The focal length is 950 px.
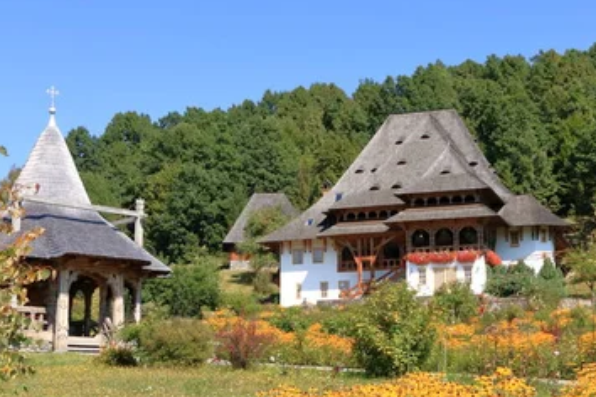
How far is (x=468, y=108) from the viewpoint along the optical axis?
68.3 m

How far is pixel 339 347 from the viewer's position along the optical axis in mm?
22584

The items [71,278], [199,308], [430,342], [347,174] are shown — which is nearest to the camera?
[430,342]

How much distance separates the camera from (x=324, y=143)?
262ft

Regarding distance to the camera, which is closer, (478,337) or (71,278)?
(478,337)

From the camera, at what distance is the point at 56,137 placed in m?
31.6

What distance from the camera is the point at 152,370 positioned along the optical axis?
21.7 meters

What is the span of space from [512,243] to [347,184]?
381 inches

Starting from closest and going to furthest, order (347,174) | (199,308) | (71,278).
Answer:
(71,278) < (199,308) < (347,174)

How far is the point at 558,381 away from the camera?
57.8 ft

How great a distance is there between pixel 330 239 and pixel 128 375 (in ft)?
92.6

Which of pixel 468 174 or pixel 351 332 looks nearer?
pixel 351 332

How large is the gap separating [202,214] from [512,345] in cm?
5397

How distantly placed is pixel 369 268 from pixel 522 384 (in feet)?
130

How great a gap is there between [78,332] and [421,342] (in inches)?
757

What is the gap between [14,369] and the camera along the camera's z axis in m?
6.12

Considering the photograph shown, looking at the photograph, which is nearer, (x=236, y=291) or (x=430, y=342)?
(x=430, y=342)

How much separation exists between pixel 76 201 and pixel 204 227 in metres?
42.1

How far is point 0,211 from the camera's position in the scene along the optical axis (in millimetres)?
6131

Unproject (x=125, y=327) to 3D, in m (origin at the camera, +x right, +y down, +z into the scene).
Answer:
(-4.40, 3.30, 24.65)

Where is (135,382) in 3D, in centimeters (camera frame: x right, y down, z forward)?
(-327, 373, 1942)

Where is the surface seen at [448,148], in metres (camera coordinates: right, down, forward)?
(7.71, -2.54, 48.58)

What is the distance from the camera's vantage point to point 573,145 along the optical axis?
198ft
